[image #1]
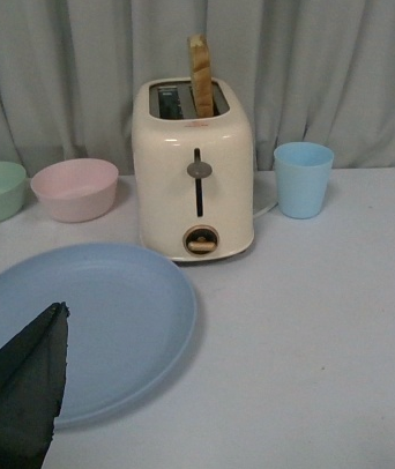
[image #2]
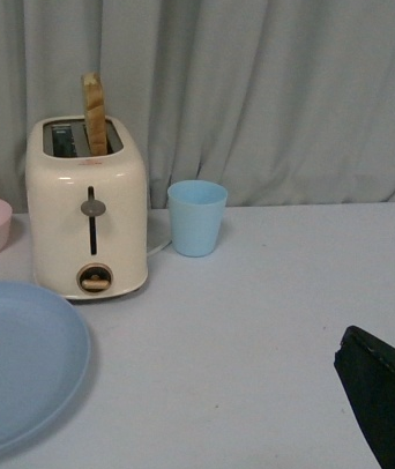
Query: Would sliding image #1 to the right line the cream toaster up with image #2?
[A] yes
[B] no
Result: B
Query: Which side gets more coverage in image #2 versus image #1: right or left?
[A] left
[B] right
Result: B
